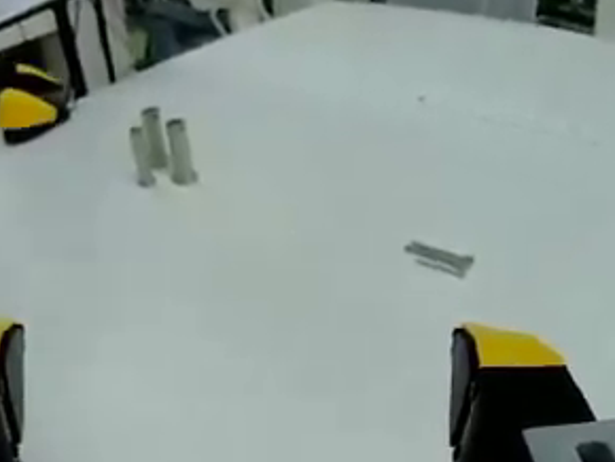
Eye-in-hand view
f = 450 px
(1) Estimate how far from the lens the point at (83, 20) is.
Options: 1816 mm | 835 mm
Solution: 1816 mm
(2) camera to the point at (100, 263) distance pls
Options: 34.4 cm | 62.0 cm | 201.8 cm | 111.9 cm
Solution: 34.4 cm
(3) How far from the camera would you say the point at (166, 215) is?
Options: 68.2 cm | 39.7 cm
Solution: 39.7 cm
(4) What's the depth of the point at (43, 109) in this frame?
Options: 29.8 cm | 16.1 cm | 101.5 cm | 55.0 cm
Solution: 29.8 cm
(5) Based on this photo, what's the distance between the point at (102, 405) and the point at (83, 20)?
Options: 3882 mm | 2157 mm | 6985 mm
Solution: 2157 mm
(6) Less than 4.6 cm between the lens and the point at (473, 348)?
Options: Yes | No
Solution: No
